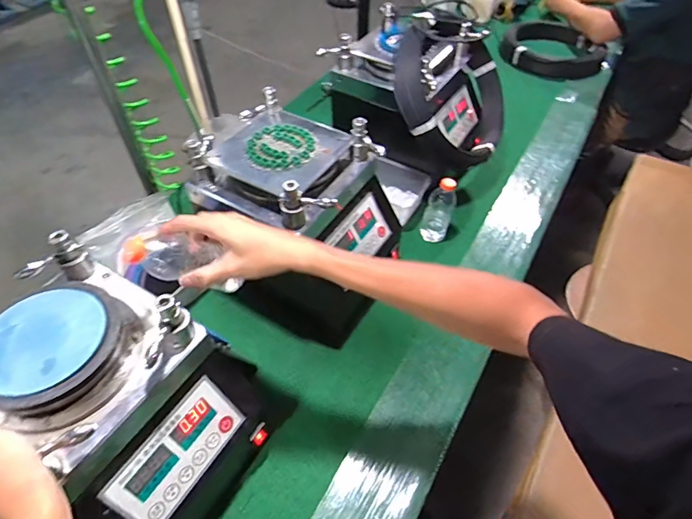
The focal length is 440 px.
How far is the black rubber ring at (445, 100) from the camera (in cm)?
87.8
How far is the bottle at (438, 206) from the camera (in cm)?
85.6
